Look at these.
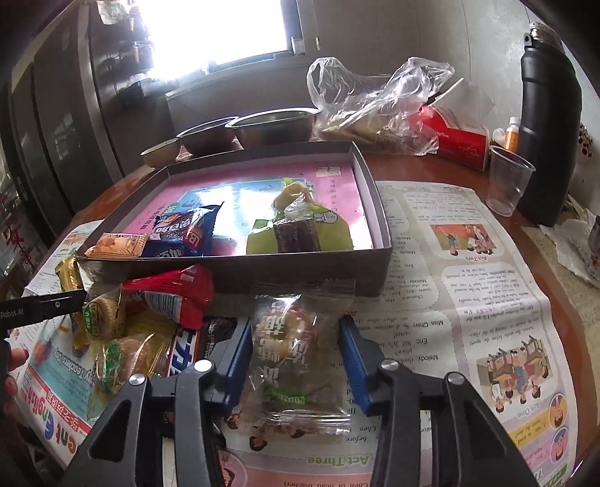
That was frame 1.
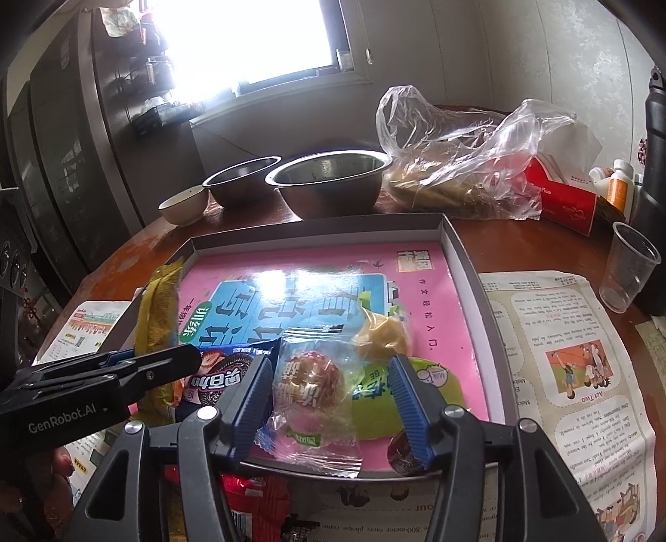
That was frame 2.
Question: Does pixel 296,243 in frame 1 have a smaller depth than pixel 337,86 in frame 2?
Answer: Yes.

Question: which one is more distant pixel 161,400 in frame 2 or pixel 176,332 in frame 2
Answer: Pixel 176,332 in frame 2.

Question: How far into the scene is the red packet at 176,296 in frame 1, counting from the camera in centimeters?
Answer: 11.8 centimetres.

